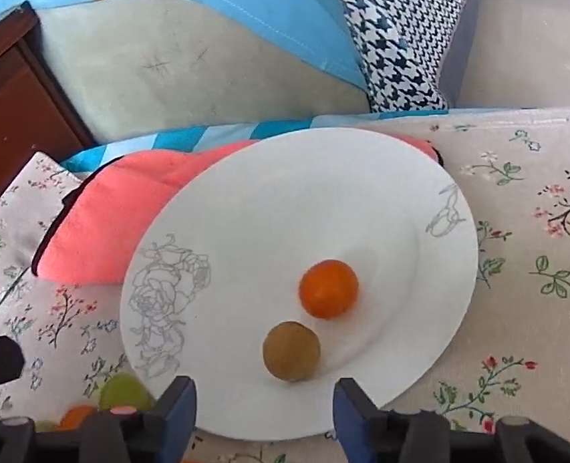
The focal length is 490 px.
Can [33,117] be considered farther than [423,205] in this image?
Yes

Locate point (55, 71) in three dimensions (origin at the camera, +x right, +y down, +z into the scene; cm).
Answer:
(-24.9, -18.1, 48.9)

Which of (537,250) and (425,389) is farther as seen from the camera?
(537,250)

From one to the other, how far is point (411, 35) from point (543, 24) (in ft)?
2.567

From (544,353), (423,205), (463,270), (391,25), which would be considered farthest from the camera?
(391,25)

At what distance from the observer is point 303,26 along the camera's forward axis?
0.360m

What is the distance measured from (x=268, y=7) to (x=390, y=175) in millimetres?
165

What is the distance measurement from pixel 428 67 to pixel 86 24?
0.384 meters

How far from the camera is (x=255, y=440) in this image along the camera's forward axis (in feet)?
0.682

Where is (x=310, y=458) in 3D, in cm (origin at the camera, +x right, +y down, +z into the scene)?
(1.2, 10.0, 20.3)

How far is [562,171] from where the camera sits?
277 millimetres

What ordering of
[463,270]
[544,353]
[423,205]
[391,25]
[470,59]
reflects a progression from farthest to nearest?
[470,59] → [391,25] → [423,205] → [463,270] → [544,353]

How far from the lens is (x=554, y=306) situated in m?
0.218

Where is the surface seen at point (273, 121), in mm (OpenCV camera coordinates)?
(-9, -96, 431)

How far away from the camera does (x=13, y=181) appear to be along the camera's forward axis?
44.3 centimetres

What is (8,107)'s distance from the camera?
43.7 cm

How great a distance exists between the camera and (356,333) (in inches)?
9.41

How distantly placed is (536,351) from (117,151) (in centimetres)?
42.0

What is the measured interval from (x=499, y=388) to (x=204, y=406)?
0.139 meters

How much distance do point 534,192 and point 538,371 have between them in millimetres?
119

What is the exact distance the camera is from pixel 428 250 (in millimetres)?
250

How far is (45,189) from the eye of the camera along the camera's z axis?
447 millimetres

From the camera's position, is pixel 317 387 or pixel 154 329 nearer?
pixel 317 387
